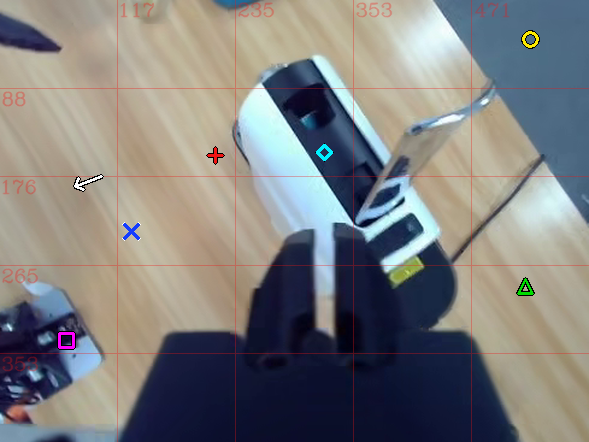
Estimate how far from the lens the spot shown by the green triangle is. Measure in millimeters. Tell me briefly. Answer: About 504 mm from the camera.
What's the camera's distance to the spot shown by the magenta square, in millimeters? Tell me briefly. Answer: About 424 mm.
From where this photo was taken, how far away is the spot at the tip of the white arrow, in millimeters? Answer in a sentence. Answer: Its depth is about 490 mm.
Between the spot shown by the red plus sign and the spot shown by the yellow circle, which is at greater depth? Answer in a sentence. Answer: The spot shown by the yellow circle is deeper.
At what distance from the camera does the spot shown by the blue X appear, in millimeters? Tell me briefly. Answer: Looks like 482 mm.
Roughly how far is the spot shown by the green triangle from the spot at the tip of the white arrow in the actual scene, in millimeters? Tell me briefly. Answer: Around 643 mm, point to point.
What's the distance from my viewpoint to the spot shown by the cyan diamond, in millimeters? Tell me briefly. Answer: Somewhere near 297 mm.
